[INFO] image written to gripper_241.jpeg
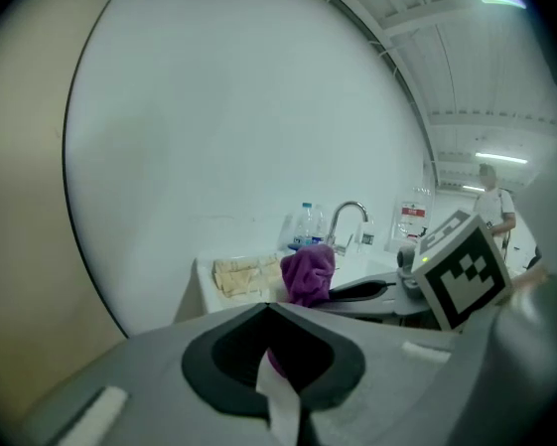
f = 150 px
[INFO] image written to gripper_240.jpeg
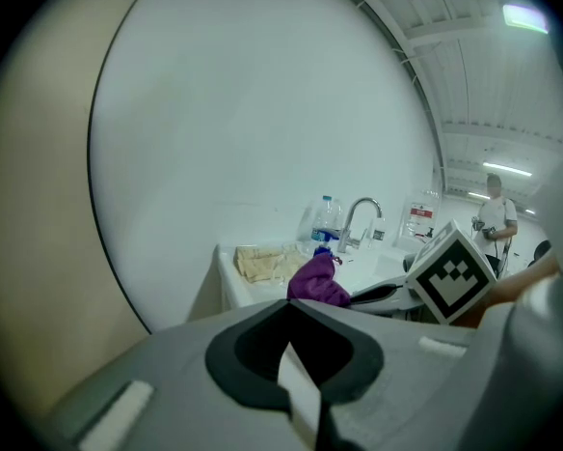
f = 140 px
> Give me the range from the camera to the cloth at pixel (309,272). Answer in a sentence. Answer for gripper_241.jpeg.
The cloth at pixel (309,272) has a depth from the camera of 0.172 m.
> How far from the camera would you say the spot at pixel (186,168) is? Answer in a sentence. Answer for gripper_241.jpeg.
The spot at pixel (186,168) sits 0.339 m from the camera.
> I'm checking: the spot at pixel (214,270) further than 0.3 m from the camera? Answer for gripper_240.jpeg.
Yes.
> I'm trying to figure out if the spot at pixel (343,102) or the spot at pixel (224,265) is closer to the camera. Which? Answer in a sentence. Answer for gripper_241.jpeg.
Looking at the spot at pixel (343,102) and the spot at pixel (224,265), what sits nearer the lens is the spot at pixel (224,265).
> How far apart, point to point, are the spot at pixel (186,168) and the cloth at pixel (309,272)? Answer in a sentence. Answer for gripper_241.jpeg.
The distance separating the spot at pixel (186,168) and the cloth at pixel (309,272) is roughly 0.383 m.
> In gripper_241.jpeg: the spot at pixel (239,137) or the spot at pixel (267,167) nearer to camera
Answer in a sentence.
In the depth comparison of the spot at pixel (239,137) and the spot at pixel (267,167), the closer one is the spot at pixel (239,137).
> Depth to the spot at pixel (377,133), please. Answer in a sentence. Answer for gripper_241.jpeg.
The estimated depth of the spot at pixel (377,133) from the camera is 0.863 m.
